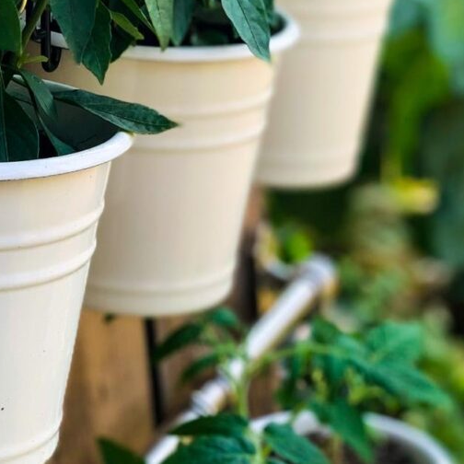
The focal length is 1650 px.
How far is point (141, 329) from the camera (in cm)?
104.5
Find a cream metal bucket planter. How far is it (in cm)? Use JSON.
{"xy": [178, 175], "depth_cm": 81.2}
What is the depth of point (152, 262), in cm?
82.7
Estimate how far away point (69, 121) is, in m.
0.702
